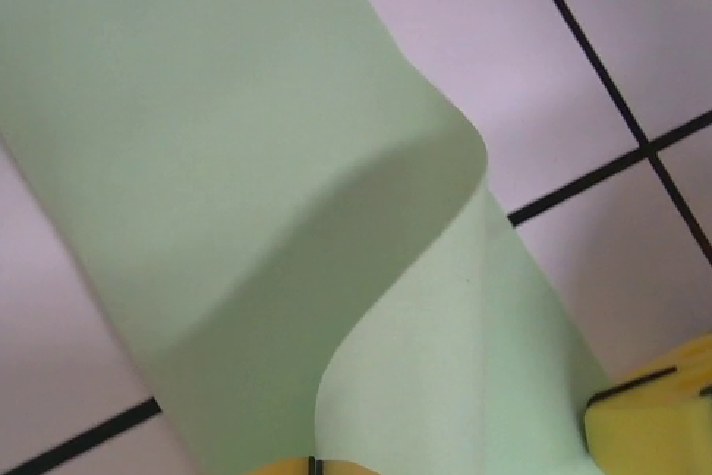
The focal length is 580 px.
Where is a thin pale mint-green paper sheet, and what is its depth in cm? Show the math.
Pixel: (286, 232)
Edge pixels: (142, 372), (484, 169)
Size in the image = √((484 - 142)² + (372 - 169)²) = 398 px
True size ≈ 9.9 cm
Depth = focal length · true size / size in the image = 580 · 9.9 / 398 = 14.4 cm
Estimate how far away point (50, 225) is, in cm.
12.6
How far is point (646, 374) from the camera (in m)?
0.139
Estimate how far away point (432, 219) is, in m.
0.146
